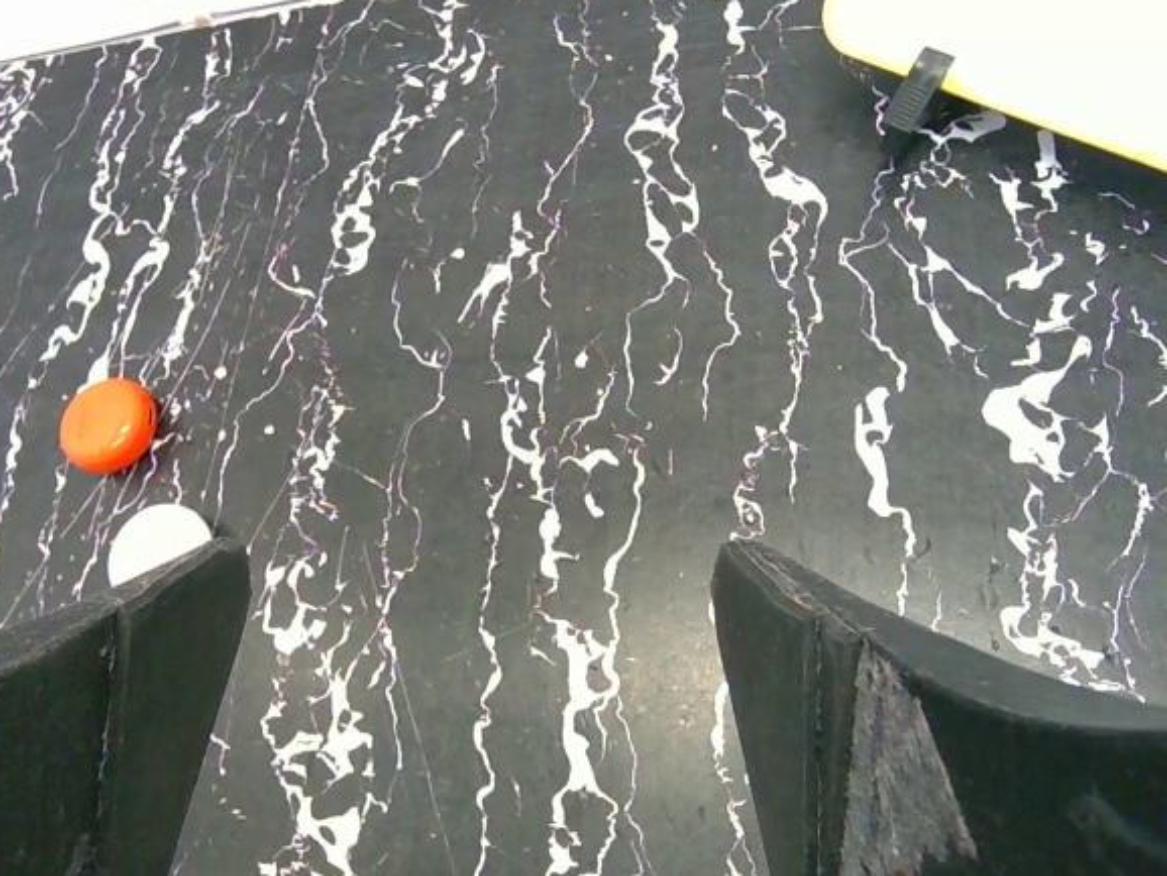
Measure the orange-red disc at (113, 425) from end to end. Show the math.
True size ≈ 4.8 cm
Edges: (61, 425), (156, 425)
Size in the image = 156 − 61 = 95 px
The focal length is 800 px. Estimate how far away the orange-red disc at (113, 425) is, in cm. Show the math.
Depth = focal length × true size / size in the image = 800 × 4.8 / 95 = 40.4 cm
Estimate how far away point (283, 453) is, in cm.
37.8
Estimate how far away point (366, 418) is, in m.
0.372
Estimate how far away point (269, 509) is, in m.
0.369
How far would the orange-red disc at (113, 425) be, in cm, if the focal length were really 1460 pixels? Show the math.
Depth = focal length × true size / size in the image = 1460 × 4.8 / 95 = 73.8 cm
